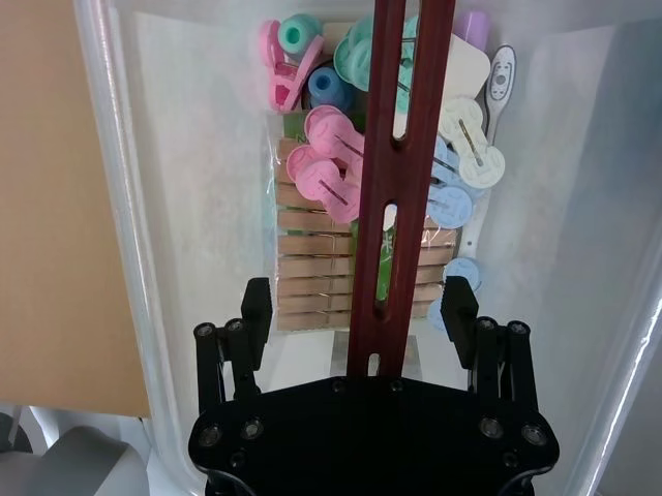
- How far back from the lens is pixel (509, 128)? Use centimetres. No need to be exact.
- 25 cm
- How much distance lies between pixel (259, 49) and pixel (344, 162), point to point? Use centimetres. No need to be exact.
- 8 cm
- From the camera's point of view, is pixel (259, 49) more than 10 cm away?
- yes
- What's farther from the viewpoint: pixel (131, 372) or pixel (326, 105)?
- pixel (131, 372)
- How far is pixel (131, 372) from pixel (456, 216)? Use centimetres. No need to be exact.
- 38 cm
- Need depth of pixel (344, 162) from the camera. Use centimetres. No need to be exact.
- 22 cm
- Judging from the image, how far is pixel (80, 66) from pixel (509, 128)? Use centimetres. No need to be exact.
- 32 cm
